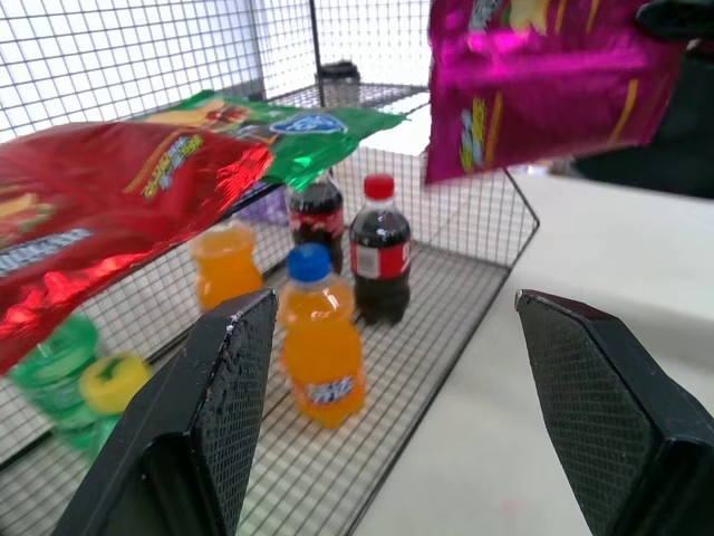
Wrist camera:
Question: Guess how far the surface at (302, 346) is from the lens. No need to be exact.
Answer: around 303 mm

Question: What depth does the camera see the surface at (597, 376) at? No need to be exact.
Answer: around 71 mm

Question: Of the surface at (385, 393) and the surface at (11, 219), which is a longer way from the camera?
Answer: the surface at (385, 393)

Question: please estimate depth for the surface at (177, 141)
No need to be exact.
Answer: around 215 mm

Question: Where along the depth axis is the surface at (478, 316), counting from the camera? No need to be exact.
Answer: around 455 mm

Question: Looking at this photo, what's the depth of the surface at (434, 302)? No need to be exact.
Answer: around 477 mm

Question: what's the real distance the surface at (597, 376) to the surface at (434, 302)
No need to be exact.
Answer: around 408 mm

